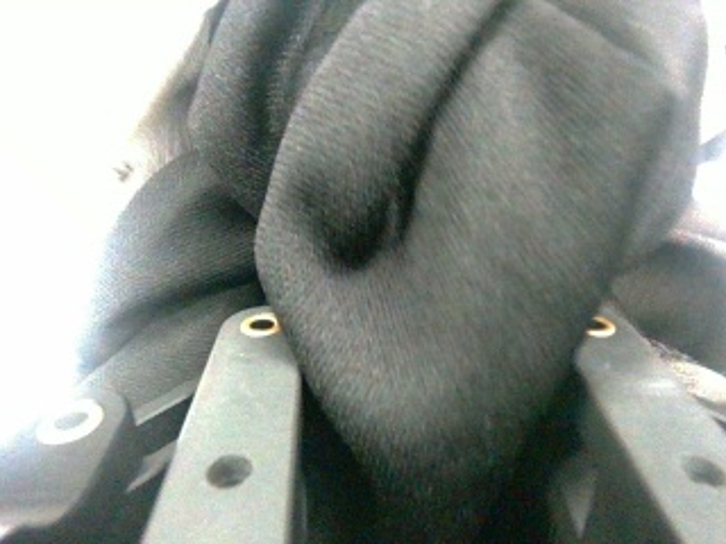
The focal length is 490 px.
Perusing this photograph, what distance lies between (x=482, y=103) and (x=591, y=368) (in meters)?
0.04

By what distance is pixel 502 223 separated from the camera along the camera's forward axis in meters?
0.07

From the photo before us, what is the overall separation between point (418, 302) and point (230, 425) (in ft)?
0.11

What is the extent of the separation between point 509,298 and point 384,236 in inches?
0.93

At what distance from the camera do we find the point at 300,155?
0.262ft

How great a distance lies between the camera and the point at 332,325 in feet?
0.26

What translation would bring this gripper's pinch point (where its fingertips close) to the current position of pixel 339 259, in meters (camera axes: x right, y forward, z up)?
(-0.010, -0.024, -0.002)

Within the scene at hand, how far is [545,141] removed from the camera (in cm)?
7.1

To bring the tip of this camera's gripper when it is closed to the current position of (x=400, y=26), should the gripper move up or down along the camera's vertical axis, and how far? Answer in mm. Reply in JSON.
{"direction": "up", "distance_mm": 35}

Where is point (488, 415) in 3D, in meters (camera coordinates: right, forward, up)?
(0.018, 0.071, -0.021)

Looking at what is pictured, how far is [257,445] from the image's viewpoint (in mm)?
62

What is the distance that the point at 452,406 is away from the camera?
2.81 inches

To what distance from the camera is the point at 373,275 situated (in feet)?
0.27

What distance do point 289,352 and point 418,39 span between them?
54mm

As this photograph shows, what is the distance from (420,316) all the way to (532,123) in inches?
1.31

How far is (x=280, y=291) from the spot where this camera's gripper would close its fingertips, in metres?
0.03

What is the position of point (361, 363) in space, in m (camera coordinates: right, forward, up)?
(0.000, 0.075, -0.014)

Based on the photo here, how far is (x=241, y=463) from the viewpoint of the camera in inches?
2.36

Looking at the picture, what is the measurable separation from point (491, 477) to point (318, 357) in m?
0.03

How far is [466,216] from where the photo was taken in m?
0.07

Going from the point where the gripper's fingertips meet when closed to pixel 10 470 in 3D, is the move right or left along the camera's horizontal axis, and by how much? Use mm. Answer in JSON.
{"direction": "left", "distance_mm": 46}

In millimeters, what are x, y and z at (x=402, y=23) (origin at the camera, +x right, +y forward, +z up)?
(6, 78, 39)
